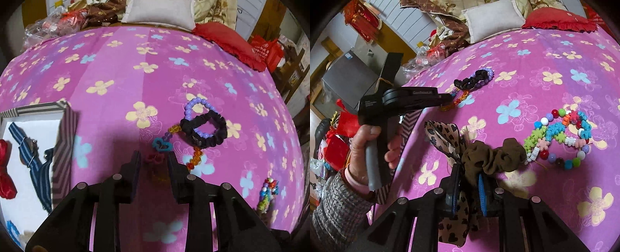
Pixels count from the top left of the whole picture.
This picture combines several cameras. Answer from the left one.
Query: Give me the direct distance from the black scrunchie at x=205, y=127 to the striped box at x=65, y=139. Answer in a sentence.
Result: The distance is about 176 mm.
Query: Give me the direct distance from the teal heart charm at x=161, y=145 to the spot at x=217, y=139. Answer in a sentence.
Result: The distance is about 69 mm.
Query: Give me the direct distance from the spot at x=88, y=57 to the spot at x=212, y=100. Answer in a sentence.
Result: The distance is about 272 mm.
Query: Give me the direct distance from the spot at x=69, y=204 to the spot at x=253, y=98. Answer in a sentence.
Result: The distance is about 378 mm.
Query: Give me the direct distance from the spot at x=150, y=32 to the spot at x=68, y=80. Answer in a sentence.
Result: The distance is about 307 mm.
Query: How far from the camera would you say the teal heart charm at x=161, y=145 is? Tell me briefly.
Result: Around 135 mm.
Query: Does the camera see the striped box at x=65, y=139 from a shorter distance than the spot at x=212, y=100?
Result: Yes.
